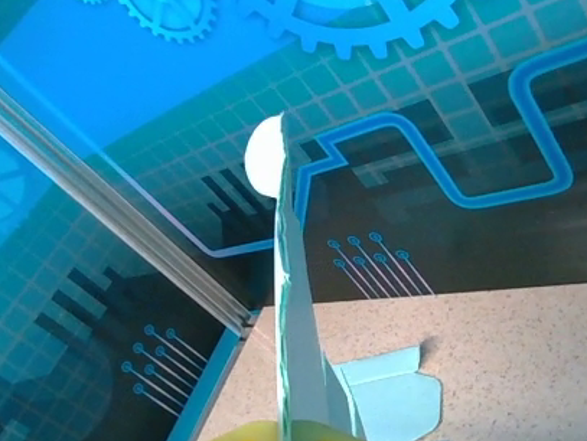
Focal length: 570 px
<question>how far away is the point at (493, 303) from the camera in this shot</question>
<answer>About 70.7 cm</answer>
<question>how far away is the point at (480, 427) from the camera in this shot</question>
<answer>About 60.1 cm</answer>
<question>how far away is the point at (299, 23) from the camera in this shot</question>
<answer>About 54.1 cm</answer>
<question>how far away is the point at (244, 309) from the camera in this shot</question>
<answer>About 106.9 cm</answer>
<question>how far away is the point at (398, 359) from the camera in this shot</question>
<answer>About 73.8 cm</answer>
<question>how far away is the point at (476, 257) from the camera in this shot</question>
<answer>About 68.7 cm</answer>
